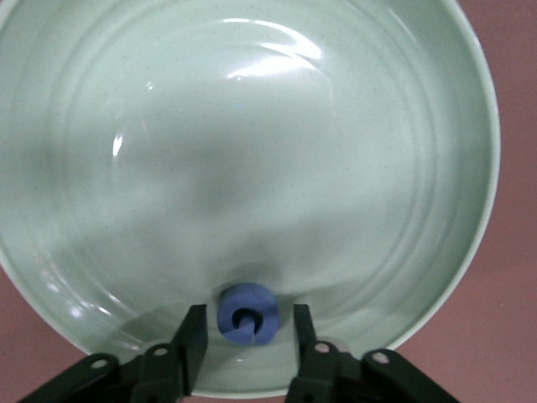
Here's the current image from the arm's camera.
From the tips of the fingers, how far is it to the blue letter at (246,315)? Approximately 0.006 metres.
